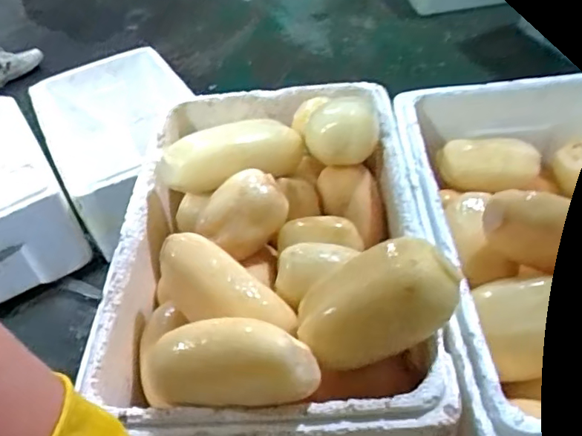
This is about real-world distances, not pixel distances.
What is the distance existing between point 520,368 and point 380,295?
0.182m

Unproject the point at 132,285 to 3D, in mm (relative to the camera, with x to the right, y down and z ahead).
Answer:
(-149, 63, 517)

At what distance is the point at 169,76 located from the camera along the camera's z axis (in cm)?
121.9

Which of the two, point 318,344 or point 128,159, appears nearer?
point 318,344

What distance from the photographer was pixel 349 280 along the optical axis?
1.371 feet

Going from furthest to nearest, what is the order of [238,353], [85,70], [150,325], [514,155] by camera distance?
[85,70], [514,155], [150,325], [238,353]

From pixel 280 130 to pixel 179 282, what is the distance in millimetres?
216

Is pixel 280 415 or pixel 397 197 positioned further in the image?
pixel 397 197

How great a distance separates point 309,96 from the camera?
0.686 meters

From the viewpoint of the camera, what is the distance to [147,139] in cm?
131.6

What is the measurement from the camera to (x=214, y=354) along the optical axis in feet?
1.279

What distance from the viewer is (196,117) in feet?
2.371

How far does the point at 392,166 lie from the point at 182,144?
0.734ft

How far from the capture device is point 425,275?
0.389 meters

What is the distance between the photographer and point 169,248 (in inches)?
19.62

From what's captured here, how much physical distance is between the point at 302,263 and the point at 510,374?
0.684 ft

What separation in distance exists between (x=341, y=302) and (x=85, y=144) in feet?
3.541

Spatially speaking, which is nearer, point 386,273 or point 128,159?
point 386,273

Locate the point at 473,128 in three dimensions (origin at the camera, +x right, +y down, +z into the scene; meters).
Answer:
(0.229, -0.112, 0.690)

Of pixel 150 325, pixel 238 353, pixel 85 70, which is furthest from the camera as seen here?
pixel 85 70

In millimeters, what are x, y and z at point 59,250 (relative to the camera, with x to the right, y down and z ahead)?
(-417, 60, 996)

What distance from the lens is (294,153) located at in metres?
0.591

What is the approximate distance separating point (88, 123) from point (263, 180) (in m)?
0.887
